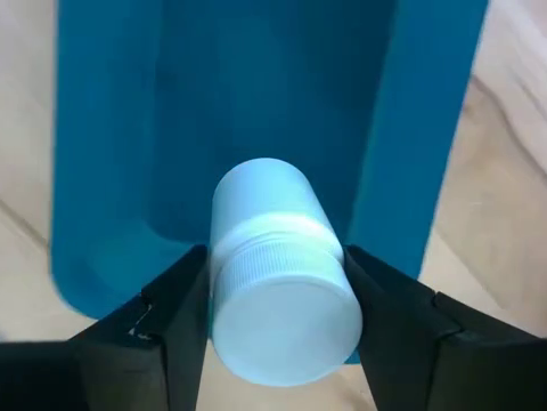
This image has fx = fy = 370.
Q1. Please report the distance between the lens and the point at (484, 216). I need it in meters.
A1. 0.188 m.

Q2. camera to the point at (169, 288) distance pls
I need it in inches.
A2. 3.0 in.

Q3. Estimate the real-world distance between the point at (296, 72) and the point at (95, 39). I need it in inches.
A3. 3.5 in.

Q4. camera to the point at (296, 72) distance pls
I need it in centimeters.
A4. 17.3 cm.

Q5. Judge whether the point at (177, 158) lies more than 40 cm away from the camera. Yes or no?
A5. No.

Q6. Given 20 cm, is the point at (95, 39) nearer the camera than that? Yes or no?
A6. Yes.

